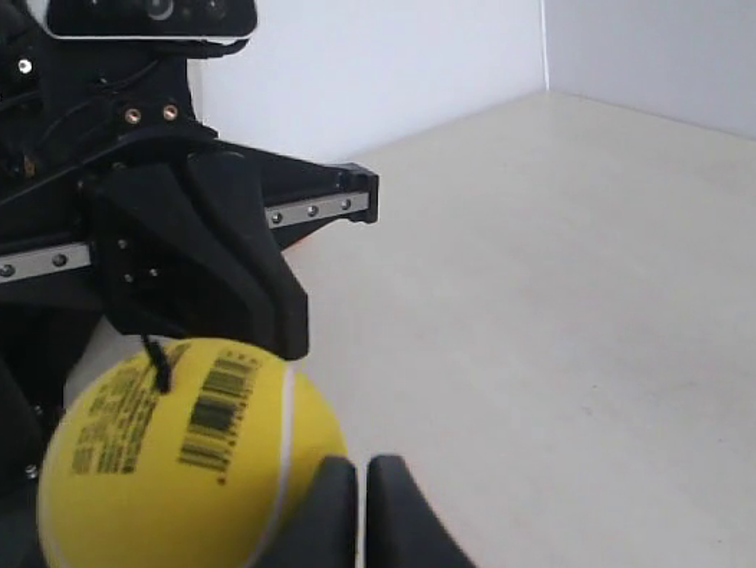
what sideways move puts the gripper in line with the ball at x=184, y=482?
A. left by 2.7 cm
B. right by 2.7 cm
A.
